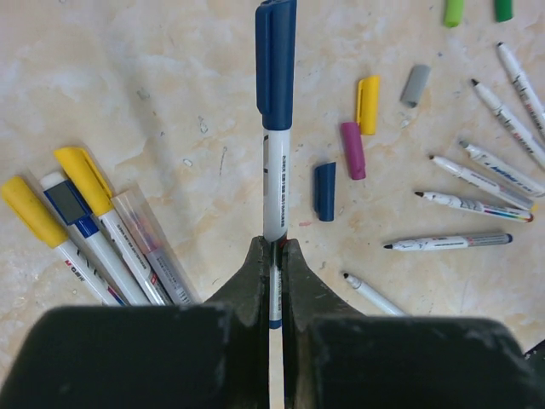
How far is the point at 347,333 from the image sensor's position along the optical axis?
33 mm

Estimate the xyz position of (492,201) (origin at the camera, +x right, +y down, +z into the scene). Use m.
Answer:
(0.192, -0.003, 0.294)

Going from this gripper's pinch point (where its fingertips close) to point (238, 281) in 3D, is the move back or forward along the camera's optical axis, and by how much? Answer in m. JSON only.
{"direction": "back", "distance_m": 0.053}

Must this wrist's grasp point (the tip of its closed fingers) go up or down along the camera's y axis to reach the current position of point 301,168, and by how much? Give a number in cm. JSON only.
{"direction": "up", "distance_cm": 4.5}

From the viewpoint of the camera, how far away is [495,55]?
0.280m

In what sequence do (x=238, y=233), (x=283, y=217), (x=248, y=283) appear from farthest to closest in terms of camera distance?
(x=238, y=233), (x=283, y=217), (x=248, y=283)

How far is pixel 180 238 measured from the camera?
213mm

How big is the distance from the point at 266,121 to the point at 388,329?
0.309 feet

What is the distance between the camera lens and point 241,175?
0.726 ft

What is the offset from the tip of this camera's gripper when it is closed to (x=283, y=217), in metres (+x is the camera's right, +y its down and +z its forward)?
(0.002, -0.014, -0.015)

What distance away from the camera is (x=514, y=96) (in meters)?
0.292

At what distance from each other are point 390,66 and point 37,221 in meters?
0.253

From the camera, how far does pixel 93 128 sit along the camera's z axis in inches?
7.50

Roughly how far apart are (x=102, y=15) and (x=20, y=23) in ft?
0.132

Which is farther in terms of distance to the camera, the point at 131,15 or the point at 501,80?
the point at 501,80

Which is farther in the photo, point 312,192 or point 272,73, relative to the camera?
point 312,192

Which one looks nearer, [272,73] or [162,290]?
[272,73]

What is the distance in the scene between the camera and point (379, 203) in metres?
0.259

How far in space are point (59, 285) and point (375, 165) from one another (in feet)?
0.739

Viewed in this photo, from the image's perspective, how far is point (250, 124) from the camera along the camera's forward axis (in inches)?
8.65

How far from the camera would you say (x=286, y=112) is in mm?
114

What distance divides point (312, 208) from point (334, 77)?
0.094 meters

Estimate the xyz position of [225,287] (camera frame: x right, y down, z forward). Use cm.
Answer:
(-1.4, 2.3, 9.2)

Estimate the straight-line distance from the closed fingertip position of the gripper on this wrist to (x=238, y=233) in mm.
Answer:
81

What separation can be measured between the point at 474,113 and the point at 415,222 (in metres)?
0.107

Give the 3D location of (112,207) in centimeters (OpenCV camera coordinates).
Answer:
(-9.5, 0.1, 19.1)

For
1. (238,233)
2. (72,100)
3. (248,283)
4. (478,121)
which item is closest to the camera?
(248,283)
